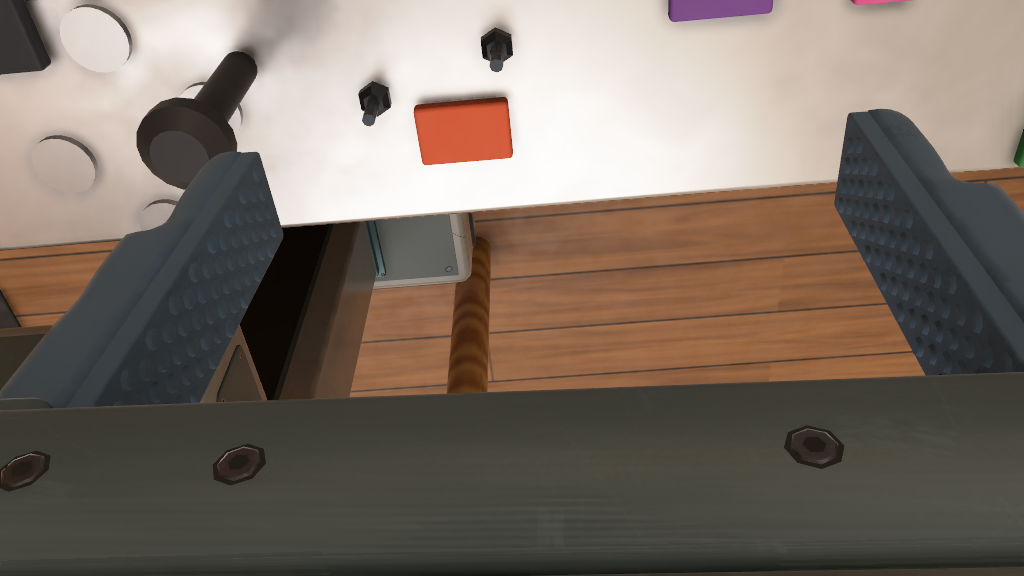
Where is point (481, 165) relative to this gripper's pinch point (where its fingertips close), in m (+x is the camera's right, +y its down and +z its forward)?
(-0.022, -0.040, 0.253)

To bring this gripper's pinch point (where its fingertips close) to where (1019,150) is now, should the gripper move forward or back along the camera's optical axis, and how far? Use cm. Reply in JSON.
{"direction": "forward", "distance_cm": 24.6}

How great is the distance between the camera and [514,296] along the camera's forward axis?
1.579 metres

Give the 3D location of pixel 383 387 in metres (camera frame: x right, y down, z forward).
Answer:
(-0.267, 0.207, 1.718)

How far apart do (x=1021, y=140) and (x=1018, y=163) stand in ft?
0.037

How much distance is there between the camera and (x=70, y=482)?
0.245 feet

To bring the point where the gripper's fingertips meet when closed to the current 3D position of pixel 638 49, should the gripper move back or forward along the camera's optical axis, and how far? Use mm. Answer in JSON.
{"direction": "forward", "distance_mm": 218}

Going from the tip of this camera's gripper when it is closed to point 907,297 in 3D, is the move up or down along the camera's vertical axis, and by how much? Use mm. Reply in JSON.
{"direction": "down", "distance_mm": 23}

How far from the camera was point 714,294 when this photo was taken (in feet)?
5.181

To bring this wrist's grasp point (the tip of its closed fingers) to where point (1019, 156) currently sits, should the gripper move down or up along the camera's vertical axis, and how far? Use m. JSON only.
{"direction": "up", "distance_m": 0.043}

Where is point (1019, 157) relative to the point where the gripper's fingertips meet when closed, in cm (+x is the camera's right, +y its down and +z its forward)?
(24.4, -4.3, 24.6)

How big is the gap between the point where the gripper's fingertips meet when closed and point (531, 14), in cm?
23.1

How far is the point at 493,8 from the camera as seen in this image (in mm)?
369

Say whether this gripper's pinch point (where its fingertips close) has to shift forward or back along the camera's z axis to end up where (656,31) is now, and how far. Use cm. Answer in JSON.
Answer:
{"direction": "forward", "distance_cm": 21.3}

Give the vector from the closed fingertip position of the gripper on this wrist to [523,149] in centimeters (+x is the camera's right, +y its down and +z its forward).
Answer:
(-0.1, -4.7, 24.8)

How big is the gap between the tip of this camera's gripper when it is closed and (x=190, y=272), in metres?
0.069

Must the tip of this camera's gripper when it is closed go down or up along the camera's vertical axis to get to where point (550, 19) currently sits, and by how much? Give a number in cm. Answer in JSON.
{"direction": "up", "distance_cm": 9.9}

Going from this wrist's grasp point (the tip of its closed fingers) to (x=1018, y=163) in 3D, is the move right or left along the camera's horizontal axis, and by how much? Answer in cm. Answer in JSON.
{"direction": "right", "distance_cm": 24.4}
